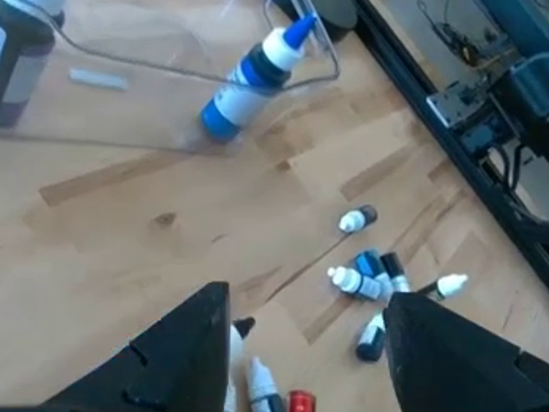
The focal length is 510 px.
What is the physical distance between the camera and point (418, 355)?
0.292ft

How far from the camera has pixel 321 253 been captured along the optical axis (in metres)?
0.452

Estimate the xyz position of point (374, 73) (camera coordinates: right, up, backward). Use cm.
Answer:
(14.3, 18.9, -74.0)

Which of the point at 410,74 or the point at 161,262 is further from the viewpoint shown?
the point at 410,74

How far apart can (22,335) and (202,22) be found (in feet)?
1.214

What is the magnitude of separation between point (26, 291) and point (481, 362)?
0.256 meters

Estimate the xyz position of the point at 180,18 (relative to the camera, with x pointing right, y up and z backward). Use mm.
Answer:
(-92, 182, -499)

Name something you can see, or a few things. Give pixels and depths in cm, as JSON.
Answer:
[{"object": "purple-tipped bottle", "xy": [10, 32], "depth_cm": 26.1}]

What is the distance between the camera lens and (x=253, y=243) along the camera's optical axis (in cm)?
40.3

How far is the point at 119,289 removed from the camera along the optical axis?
30.5cm

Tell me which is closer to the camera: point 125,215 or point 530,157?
point 125,215

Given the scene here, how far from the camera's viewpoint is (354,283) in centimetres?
42.9

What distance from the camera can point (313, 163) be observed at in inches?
20.49

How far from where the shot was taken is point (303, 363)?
0.372 metres

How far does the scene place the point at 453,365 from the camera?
7.7 centimetres

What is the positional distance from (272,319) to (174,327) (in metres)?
0.301

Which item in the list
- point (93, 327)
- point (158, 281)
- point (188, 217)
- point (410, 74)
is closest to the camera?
point (93, 327)

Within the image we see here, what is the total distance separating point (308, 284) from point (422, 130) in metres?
0.396
